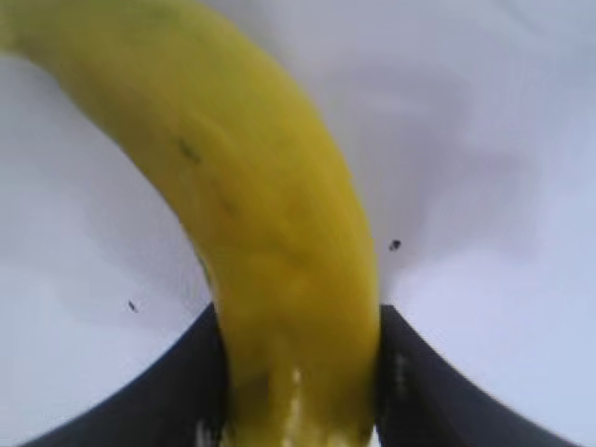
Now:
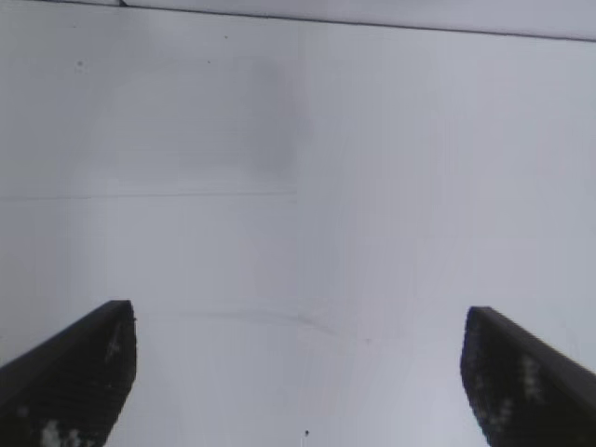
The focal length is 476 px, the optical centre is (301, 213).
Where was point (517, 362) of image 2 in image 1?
on the gripper
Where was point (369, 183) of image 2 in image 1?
out of view
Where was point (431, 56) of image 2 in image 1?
out of view
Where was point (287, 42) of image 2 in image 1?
out of view
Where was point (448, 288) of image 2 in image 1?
out of view
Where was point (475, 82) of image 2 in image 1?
out of view
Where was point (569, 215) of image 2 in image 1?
out of view
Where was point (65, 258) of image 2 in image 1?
out of view
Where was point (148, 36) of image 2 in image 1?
out of view
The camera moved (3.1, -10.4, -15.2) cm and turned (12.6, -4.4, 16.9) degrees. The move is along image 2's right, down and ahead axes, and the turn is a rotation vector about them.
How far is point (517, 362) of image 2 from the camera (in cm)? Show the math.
Same point in image 1: it moves with the camera, so can't triangulate
Depth: about 9.7 cm
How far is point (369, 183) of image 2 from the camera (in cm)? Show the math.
Same point in image 1: out of view, so can't triangulate
Depth: about 28.5 cm
